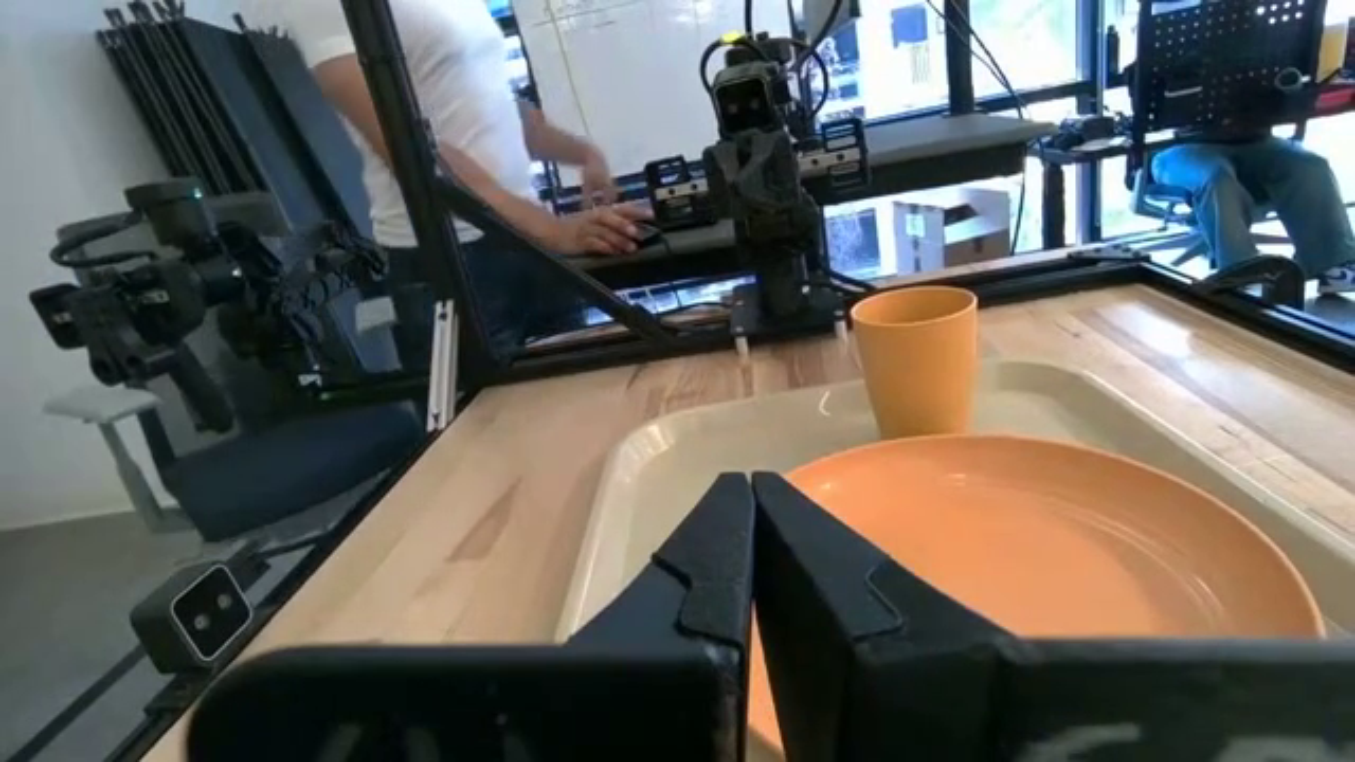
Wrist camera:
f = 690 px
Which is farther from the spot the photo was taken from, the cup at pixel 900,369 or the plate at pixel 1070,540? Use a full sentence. Checking the cup at pixel 900,369 against the plate at pixel 1070,540, the farther from the camera turns out to be the cup.
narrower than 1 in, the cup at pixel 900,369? nope
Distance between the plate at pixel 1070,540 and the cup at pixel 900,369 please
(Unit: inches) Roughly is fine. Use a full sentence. A string stretched from the plate at pixel 1070,540 to the cup at pixel 900,369 would measure 6 in.
